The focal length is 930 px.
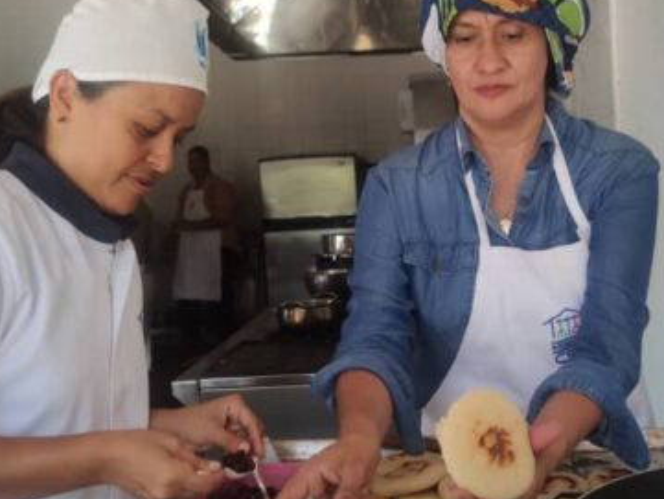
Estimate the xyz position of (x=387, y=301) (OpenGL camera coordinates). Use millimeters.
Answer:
(99, -92, -1652)

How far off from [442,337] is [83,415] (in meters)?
0.68

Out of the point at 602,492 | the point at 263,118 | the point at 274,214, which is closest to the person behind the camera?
the point at 602,492

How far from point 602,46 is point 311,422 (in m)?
1.46

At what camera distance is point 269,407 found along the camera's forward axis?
2638 millimetres

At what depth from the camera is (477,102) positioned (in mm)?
1649

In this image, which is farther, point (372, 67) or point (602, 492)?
point (372, 67)

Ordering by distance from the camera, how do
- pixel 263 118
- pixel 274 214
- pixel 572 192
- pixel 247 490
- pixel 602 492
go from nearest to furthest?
pixel 602 492 → pixel 247 490 → pixel 572 192 → pixel 274 214 → pixel 263 118

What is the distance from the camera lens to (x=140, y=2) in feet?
4.52

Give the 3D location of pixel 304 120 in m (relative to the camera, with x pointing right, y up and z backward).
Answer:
(-0.24, 1.12, -8.21)

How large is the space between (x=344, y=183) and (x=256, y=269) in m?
1.46

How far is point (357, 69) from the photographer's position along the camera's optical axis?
8.13 metres

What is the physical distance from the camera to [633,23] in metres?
2.48

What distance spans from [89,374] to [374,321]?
0.50 m

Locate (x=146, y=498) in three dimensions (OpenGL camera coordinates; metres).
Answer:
(-0.23, -0.31, -1.18)

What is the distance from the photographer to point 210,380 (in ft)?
8.62

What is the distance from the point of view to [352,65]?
8114 mm

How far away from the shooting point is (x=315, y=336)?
331 centimetres

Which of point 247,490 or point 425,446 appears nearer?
point 247,490

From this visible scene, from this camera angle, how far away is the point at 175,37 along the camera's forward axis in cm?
136

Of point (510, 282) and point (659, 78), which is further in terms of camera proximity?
point (659, 78)

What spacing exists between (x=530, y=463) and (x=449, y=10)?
836 millimetres

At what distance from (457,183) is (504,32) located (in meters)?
0.28
